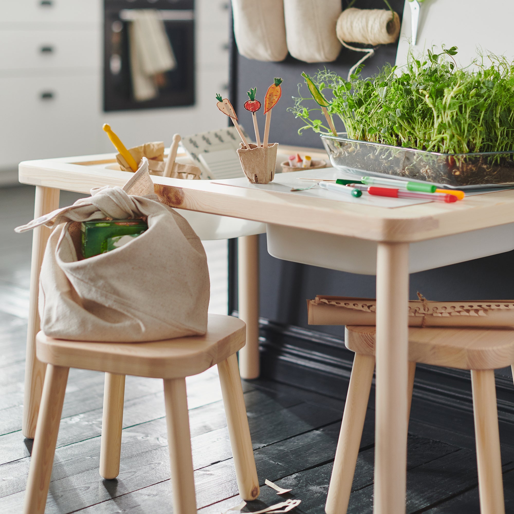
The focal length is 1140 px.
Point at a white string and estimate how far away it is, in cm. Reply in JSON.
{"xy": [367, 30], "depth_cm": 229.2}
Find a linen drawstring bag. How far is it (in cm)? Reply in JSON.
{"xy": [122, 273], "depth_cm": 173.7}
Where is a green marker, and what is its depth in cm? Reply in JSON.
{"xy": [398, 184], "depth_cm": 181.0}
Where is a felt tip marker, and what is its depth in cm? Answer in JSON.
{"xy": [411, 194], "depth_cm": 176.1}
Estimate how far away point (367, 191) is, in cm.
181.7
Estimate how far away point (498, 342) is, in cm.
177.2
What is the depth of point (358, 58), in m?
2.395
